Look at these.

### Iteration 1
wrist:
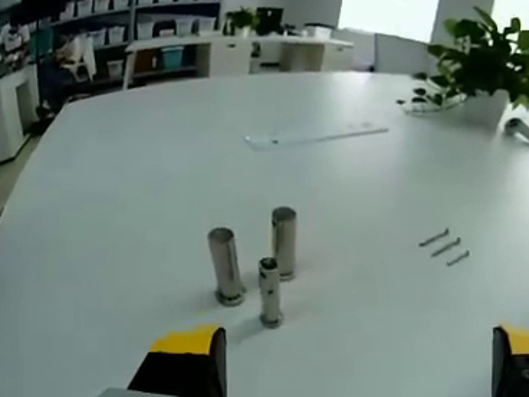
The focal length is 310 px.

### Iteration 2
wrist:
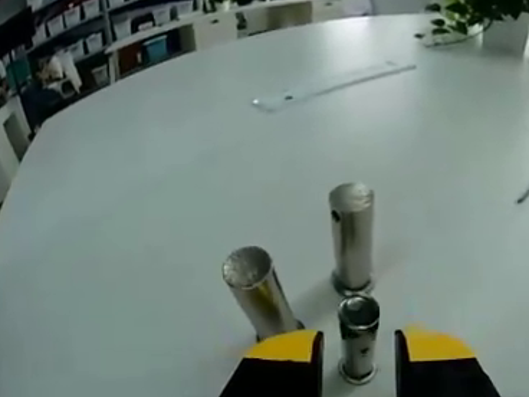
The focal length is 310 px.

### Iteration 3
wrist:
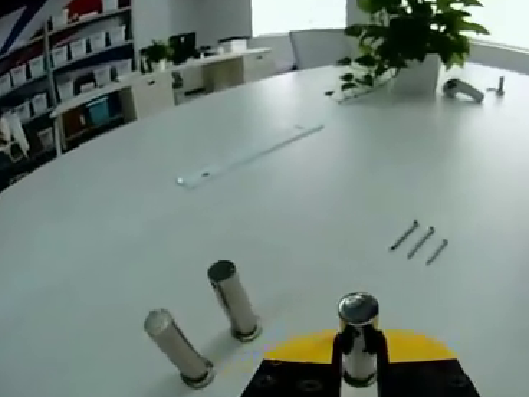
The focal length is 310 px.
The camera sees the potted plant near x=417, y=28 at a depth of 654 mm.
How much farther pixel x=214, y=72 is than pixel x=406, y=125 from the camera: 2934 mm.
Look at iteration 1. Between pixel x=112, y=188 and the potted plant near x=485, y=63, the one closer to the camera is pixel x=112, y=188.
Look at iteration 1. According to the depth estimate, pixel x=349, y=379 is 180 mm from the camera.
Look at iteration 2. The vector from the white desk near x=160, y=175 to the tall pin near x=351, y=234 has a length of 228 mm.
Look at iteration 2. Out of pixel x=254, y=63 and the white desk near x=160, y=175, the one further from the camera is pixel x=254, y=63.
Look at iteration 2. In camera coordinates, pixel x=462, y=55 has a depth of 501 mm.
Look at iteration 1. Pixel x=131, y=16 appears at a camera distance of 3877 mm.
